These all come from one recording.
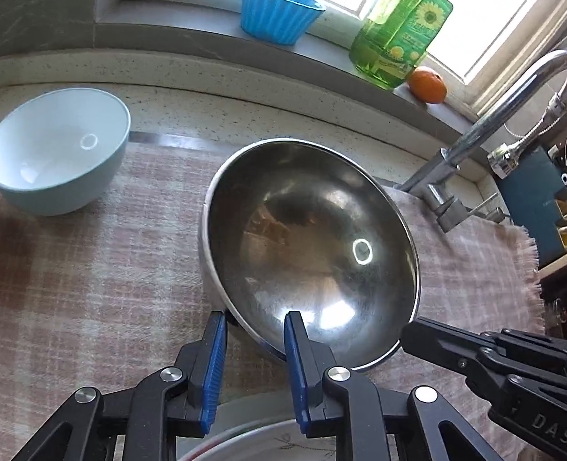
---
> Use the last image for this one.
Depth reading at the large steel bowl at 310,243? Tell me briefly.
192mm.
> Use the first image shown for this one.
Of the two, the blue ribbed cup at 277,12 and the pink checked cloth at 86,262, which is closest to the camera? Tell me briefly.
Should be the pink checked cloth.
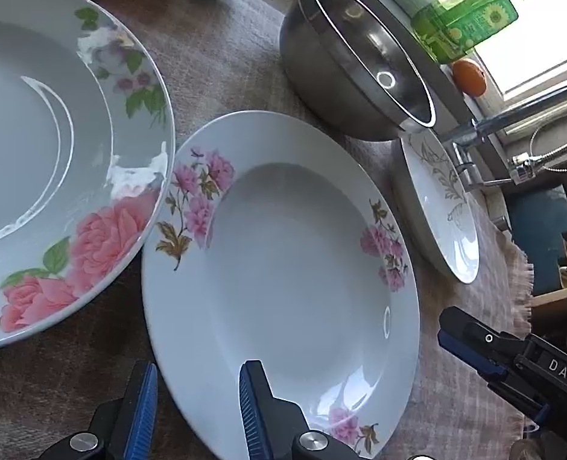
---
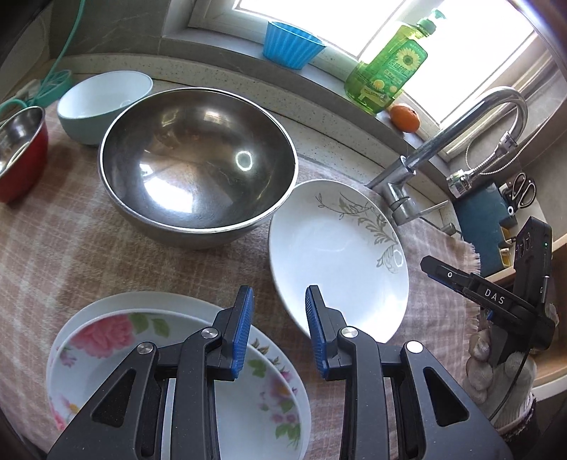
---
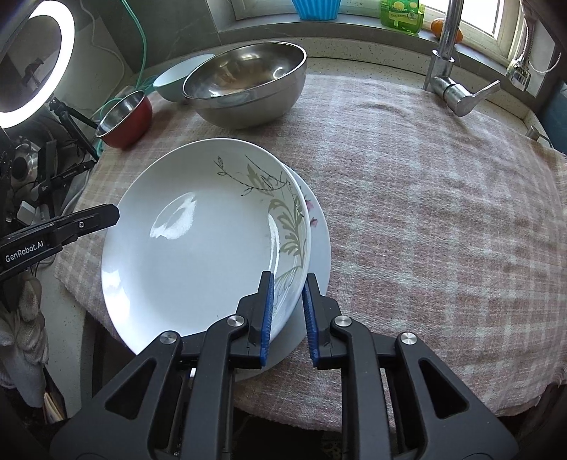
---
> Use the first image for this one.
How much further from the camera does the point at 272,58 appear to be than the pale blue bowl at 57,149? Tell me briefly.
My estimate is 163mm.
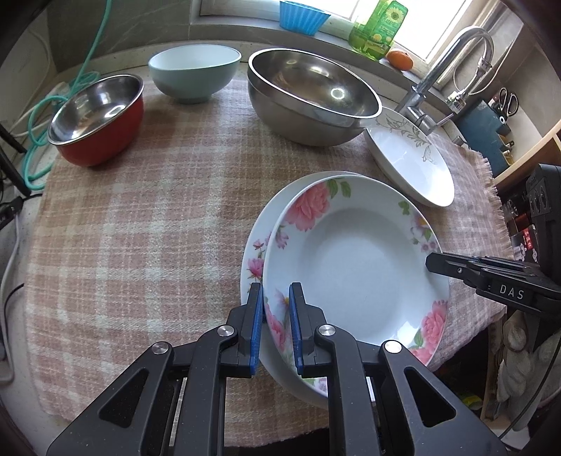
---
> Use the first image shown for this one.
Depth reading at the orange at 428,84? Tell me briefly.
It's 398mm away.
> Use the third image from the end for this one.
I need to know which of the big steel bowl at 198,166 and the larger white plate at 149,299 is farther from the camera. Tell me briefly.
I'd go with the big steel bowl.
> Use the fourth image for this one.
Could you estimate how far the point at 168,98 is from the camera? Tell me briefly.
Maybe 258mm.
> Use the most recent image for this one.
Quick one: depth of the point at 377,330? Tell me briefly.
Roughly 156mm from the viewpoint.
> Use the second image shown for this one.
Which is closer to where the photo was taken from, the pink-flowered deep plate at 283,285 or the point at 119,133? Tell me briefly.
The point at 119,133 is closer to the camera.
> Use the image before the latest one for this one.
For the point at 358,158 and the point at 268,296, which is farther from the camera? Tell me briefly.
I think the point at 358,158.
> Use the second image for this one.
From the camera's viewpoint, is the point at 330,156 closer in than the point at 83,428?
no
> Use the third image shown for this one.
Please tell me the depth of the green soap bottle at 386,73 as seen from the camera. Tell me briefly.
271mm, roughly.
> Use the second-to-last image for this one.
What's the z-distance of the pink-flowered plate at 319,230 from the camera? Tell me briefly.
155mm.
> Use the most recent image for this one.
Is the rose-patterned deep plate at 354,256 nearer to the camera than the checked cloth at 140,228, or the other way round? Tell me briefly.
Should be the checked cloth.
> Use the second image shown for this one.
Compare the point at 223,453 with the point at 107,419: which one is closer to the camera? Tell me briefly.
The point at 107,419 is closest.
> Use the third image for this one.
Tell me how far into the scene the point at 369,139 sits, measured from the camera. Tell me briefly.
It's about 384mm away.
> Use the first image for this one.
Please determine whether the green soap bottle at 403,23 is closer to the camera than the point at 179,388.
no
